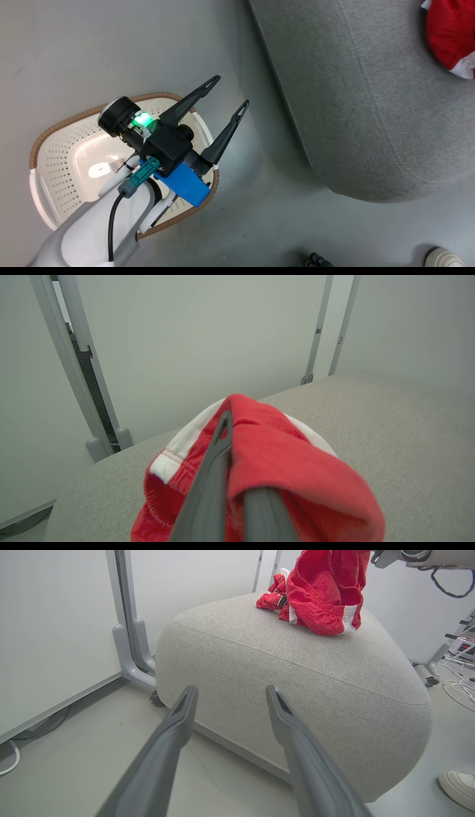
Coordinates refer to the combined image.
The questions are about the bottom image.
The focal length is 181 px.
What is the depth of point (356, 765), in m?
0.289
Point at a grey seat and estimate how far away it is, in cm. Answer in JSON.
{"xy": [296, 672], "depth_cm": 29.3}
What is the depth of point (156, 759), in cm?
6.4
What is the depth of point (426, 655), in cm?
119.1
